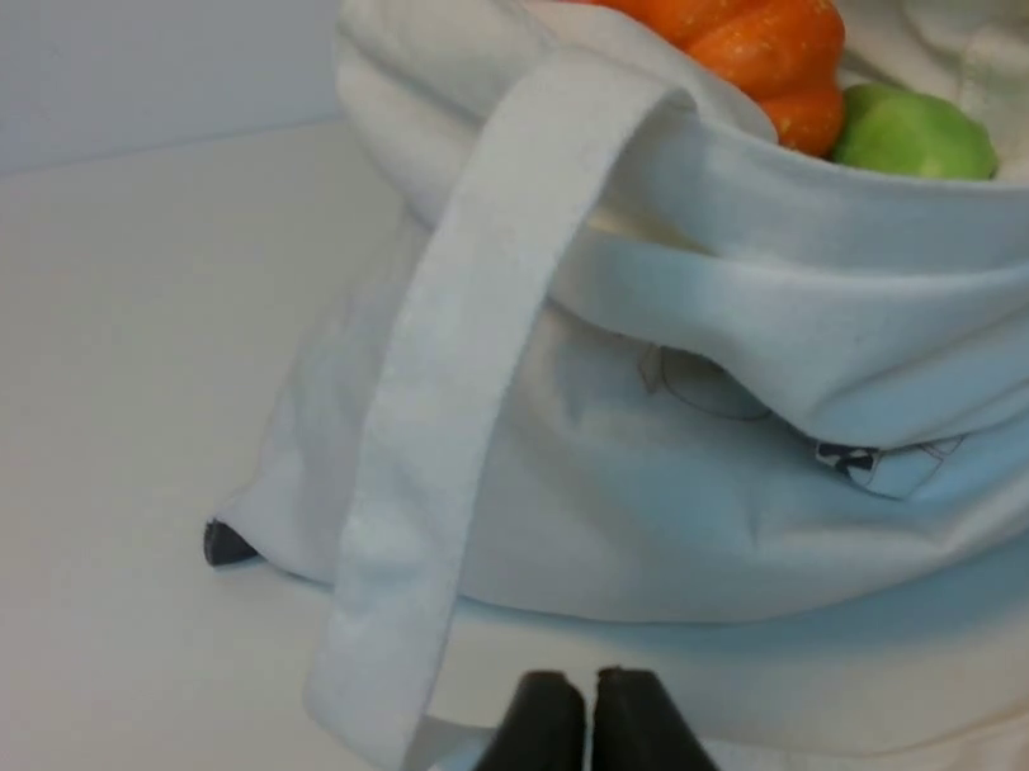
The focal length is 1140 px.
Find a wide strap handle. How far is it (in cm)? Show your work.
Pixel: (572, 112)
Endpoints: (365, 757), (595, 54)
Apparent size = √((595 - 365)² + (757 - 54)²) = 740 px
Physical size ≈ 12.4 cm
Depth = focal length × physical size / apparent size = 1140 × 12.4 / 740 = 19.1 cm
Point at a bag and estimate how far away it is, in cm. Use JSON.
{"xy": [594, 372], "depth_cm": 26.0}
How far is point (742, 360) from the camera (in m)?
0.219
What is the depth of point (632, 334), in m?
0.226
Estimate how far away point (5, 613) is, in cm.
33.2
